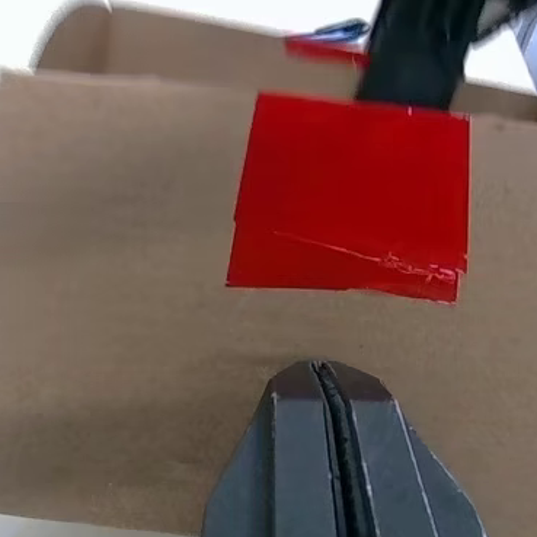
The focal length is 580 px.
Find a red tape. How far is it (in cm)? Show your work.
Position in the image: (355, 191)
Endpoints: (241, 189), (467, 206)
Apparent span = √((467 − 241)² + (206 − 189)²) = 227 px
Physical span ≈ 4.5 cm
Depth = focal length × physical span / apparent span = 580 × 4.5 / 227 = 11.5 cm
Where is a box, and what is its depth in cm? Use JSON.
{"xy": [93, 366], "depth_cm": 10.5}
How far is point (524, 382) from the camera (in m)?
0.105
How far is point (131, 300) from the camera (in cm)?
10.8
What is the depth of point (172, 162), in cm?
11.6
